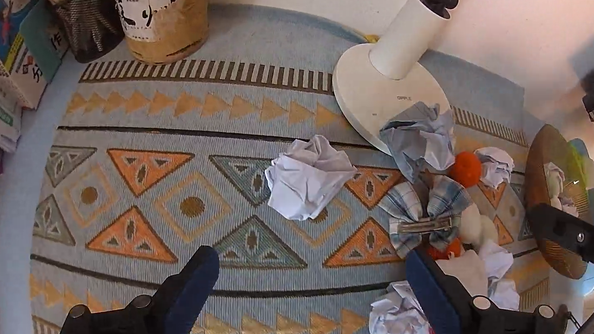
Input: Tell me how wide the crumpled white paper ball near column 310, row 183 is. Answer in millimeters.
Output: roughly 61 millimeters
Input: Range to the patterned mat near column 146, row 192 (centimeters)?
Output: It's 17.7 centimeters away.
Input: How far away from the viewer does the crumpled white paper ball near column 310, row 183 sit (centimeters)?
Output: Roughly 16.7 centimeters from the viewpoint.
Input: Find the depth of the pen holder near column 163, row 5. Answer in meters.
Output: Estimated at 0.153 meters.
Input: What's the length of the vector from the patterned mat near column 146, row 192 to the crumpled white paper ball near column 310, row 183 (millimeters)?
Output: Just about 133 millimeters.
